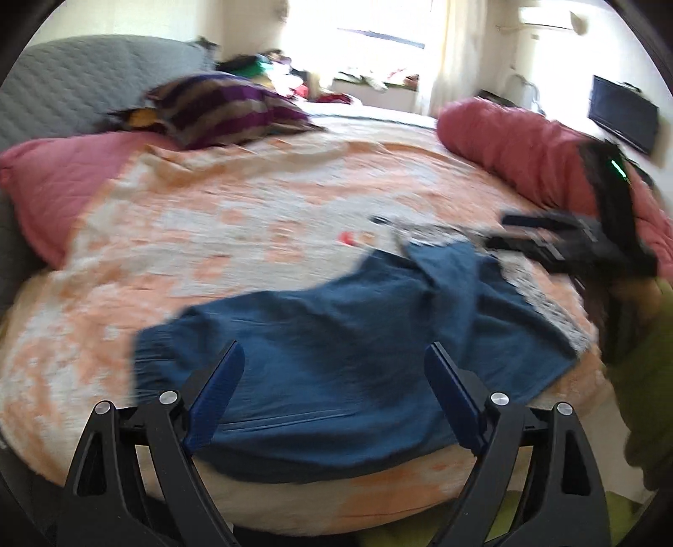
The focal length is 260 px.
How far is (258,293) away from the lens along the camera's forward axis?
25.2 cm

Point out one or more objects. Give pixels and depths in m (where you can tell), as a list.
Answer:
- orange-and-white cover (252, 219): 0.396 m
- pink pillow (63, 180)
- striped cushion (227, 110): 0.561 m
- red bolster (525, 147): 0.541 m

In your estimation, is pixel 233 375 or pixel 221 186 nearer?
pixel 233 375

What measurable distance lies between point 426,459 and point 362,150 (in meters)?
0.716

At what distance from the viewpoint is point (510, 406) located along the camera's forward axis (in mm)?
61

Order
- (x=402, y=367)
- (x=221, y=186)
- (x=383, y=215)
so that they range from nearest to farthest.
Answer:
(x=402, y=367) < (x=383, y=215) < (x=221, y=186)

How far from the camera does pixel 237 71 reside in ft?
4.265

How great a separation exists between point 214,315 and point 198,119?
1.981 ft

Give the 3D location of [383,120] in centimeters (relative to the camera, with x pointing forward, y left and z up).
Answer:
(116.9, -26.3, 83.1)

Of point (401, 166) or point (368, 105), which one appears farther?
point (368, 105)

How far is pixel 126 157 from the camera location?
1.284 feet

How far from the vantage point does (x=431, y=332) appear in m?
0.233

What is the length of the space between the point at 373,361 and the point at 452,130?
0.924 metres

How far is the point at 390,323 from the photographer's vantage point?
22.5cm

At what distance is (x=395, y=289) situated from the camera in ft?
0.825

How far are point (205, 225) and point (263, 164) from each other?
0.236 m

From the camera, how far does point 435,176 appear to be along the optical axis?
61.1 centimetres

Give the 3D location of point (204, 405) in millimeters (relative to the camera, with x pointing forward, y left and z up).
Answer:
(71, 43, -43)
